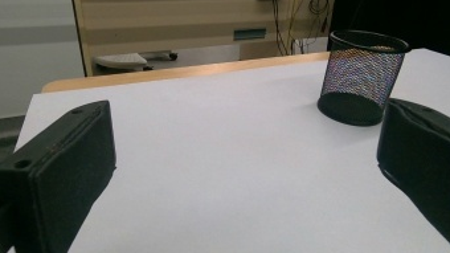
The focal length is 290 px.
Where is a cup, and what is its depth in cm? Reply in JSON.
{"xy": [364, 64], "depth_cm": 32.1}
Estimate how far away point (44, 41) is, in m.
1.260
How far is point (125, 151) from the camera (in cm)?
28.9
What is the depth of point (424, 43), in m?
1.373
